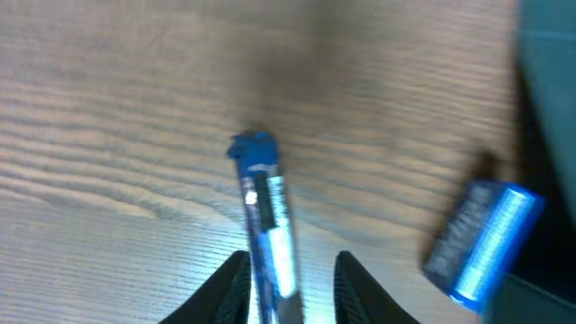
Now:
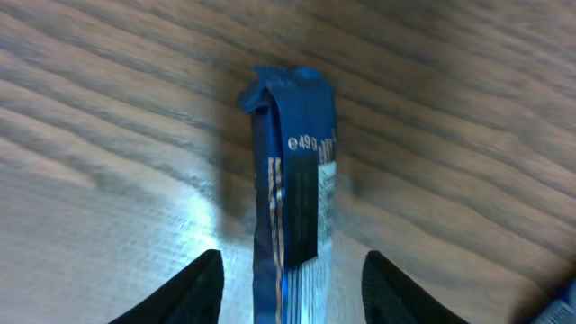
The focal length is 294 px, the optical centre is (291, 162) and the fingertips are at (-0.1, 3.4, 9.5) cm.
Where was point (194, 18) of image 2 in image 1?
[202, 119]
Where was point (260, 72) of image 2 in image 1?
[236, 139]
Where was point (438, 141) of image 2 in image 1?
[342, 158]
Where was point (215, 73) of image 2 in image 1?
[216, 144]
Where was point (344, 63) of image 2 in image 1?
[281, 127]
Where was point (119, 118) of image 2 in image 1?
[167, 175]
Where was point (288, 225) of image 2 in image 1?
[260, 211]
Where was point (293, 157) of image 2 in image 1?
[255, 175]
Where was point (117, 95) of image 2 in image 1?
[165, 164]
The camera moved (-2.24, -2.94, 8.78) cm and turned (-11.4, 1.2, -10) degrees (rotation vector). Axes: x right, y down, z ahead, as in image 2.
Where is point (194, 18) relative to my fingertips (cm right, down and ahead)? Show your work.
In image 1: (202, 119)
Lens distortion: small, but there's too little parallax to triangulate reliably
Depth ≈ 10.2 cm
Right of the camera = (x - centre x) · depth / focal length = (194 - 291) · 10.2 / 294 = -3.4 cm
Down from the camera = (y - centre y) · depth / focal length = (18 - 162) · 10.2 / 294 = -5.0 cm
Offset = (right, down, depth) - fingertips = (-3.4, -5.0, 10.2) - (-0.1, 3.4, 9.5) = (-3.3, -8.4, 0.7) cm
Would the fingertips close on that exact spot? no
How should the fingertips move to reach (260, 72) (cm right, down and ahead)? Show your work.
In image 1: (236, 139)
Lens distortion: small
Without the rotation = (236, 139) rotated by (11.4, -1.2, 10) degrees = (238, 68)
Disparity in x = 238 - 260 = -22 px
Pixels from centre = 238 - 291 = -53 px
Depth = (focal length · move right - pixels from centre · move ahead) / disparity = (294 · (-2.24) - (-53) · 8.78) / (-22) = (-658.56 - (-465.34)) / (-22) = -193.22 / (-22) = 8.8 cm
Right of the camera = (x - centre x) · depth / focal length = (260 - 291) · 8.8 / 294 = -0.9 cm
Down from the camera = (y - centre y) · depth / focal length = (72 - 162) · 8.8 / 294 = -2.7 cm
Offset = (right, down, depth) - fingertips = (-0.9, -2.7, 8.8) - (-0.1, 3.4, 9.5) = (-0.8, -6.1, -0.7) cm
Would the fingertips close on that exact spot? no
